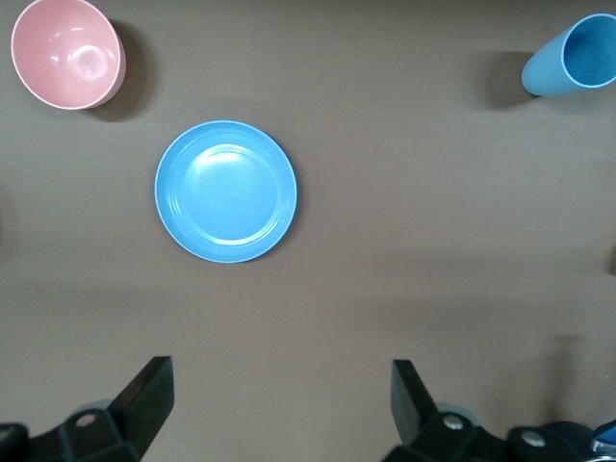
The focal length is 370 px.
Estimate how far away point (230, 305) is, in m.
0.571
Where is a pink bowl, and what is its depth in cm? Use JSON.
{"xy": [66, 53], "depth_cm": 50.3}
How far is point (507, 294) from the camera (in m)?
0.567
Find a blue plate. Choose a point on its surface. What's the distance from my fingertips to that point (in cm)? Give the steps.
Where the fingertips would meet: at (285, 368), depth ≈ 16.4 cm
Blue plate: at (226, 191), depth ≈ 54.1 cm
Ahead = object depth − fingertip depth = 54.1 − 16.4 = 37.7 cm
Right of the fingertips ≈ -11.1 cm
Down from the fingertips ≈ -12.0 cm
Total distance = √(ahead² + right² + down²) = √(37.7² + (-11.1)² + (-12.0)²) = 41.1 cm
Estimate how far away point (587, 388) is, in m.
0.591
